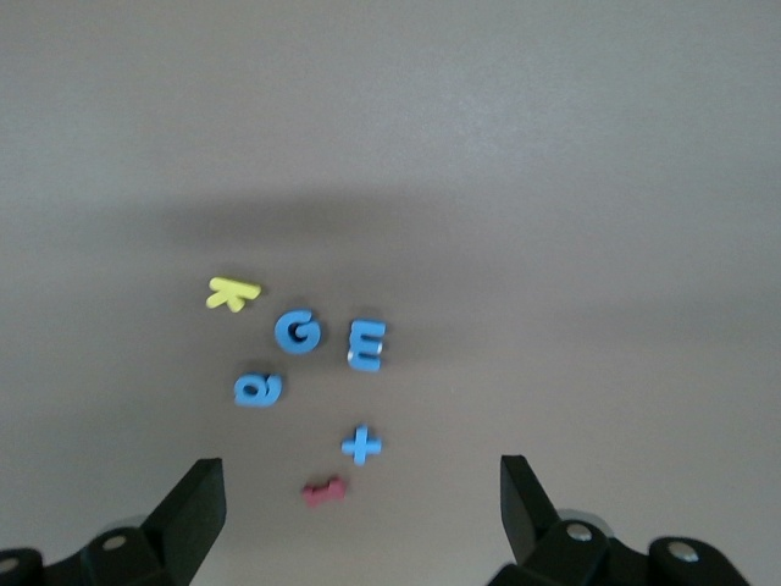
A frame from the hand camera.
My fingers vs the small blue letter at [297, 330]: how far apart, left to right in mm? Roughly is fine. left by 56 millimeters
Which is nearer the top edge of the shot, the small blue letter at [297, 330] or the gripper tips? the small blue letter at [297, 330]
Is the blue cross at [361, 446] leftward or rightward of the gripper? left
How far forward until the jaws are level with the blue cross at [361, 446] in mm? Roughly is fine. 188 millimeters
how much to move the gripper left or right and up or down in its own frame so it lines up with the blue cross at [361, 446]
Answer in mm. left by 11 millimeters / down by 77 millimeters
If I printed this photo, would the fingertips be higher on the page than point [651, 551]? yes
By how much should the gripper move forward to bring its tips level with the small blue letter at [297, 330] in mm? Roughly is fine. 175 millimeters
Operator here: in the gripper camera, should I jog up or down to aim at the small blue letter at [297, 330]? up
